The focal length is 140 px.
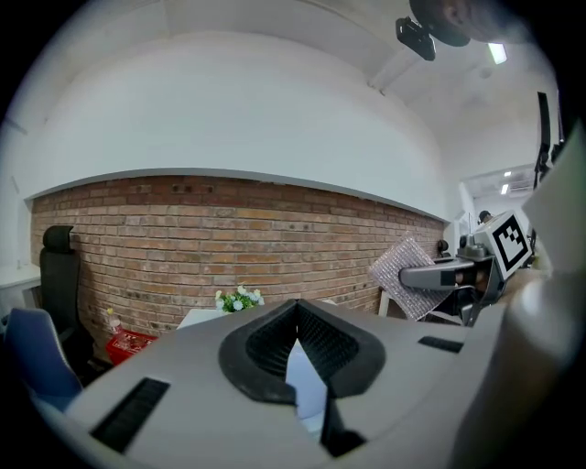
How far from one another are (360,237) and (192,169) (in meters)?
1.046

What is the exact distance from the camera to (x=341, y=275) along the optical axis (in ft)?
2.799

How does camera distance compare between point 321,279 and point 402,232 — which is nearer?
point 321,279

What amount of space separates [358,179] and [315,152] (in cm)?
30.3

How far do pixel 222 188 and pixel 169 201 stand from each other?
11.35 inches

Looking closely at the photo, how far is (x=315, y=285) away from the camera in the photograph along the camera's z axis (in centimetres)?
79.1

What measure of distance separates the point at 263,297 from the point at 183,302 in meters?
0.425

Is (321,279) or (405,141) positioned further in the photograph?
(405,141)

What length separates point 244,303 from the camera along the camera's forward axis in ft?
1.571

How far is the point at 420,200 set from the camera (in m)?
1.026

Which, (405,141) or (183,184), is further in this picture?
(405,141)

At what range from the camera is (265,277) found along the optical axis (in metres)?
0.698

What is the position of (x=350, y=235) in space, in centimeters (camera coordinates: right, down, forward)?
(37.9, 1.4, 88.5)

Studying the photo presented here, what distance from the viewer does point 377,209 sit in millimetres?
988

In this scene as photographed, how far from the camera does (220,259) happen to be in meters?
0.629

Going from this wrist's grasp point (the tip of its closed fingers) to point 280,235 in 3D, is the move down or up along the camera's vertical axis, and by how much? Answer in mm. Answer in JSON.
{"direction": "up", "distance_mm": 42}

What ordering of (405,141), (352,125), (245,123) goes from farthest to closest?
(405,141), (352,125), (245,123)

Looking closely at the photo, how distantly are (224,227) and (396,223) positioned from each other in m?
1.346

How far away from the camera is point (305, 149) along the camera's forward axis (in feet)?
2.096

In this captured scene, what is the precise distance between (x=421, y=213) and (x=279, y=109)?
1.603 meters

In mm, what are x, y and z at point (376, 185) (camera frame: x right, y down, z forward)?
(547, -318, 802)

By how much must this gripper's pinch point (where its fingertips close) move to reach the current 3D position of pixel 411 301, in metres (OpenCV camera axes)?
(0.166, 0.047, 0.045)

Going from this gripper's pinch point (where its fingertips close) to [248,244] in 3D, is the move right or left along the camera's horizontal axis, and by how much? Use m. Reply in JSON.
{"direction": "left", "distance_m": 0.235}

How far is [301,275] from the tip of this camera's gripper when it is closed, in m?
0.682

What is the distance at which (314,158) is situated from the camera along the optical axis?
654mm

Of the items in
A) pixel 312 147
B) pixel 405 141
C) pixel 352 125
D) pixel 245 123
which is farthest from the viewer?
pixel 405 141

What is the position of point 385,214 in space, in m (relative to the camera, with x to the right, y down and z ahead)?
(0.757, -0.157, 1.018)
